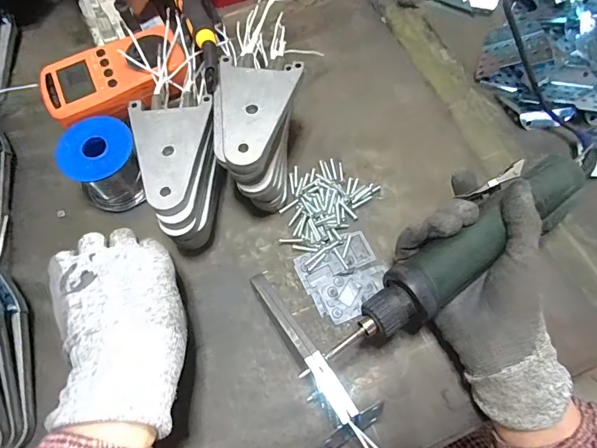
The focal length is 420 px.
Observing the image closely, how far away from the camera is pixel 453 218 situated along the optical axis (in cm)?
29.3

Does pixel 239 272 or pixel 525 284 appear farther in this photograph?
pixel 239 272

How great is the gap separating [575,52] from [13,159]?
0.57m

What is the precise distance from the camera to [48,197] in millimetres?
396

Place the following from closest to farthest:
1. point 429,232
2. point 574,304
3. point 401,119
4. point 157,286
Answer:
1. point 157,286
2. point 429,232
3. point 574,304
4. point 401,119

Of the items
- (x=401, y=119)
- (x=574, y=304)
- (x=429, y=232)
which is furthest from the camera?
(x=401, y=119)

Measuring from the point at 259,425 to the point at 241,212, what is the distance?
7.12 inches

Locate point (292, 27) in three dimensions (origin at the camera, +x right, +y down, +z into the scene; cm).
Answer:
(-0.7, -22.7, 48.0)

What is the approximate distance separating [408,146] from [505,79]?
0.456 ft

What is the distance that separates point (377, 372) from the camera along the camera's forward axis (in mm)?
328

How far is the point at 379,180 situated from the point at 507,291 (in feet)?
0.51

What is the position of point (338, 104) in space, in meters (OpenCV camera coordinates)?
(0.043, -0.127, 0.439)

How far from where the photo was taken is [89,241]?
29.9cm

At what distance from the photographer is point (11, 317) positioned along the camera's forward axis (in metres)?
0.33

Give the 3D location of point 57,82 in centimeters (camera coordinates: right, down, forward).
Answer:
(-21.6, -12.6, 37.2)

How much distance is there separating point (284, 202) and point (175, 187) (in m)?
0.11

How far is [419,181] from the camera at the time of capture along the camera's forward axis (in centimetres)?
39.4

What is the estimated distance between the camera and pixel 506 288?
0.29 metres

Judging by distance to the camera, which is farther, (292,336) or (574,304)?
(574,304)

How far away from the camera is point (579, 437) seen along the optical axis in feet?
0.92

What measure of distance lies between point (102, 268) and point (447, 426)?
0.898 ft

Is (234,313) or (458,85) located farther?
(458,85)

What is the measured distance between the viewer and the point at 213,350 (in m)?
0.34
